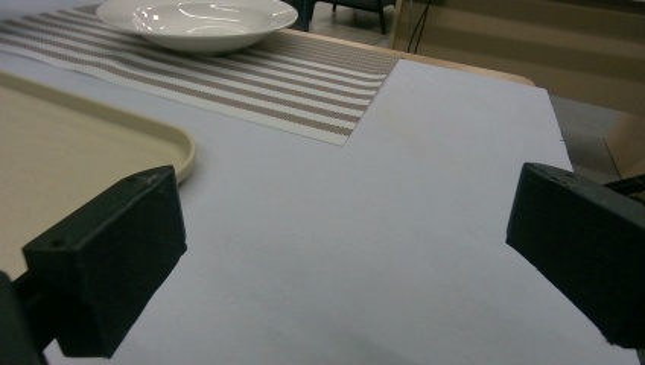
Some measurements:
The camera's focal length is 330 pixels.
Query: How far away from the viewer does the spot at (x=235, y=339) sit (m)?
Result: 0.13
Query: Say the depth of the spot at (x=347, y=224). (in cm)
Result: 18
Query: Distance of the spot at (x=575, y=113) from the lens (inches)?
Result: 81
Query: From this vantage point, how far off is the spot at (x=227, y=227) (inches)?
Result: 7
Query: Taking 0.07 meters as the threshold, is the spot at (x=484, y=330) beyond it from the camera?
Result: yes
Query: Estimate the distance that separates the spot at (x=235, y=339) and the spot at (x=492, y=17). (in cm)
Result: 157
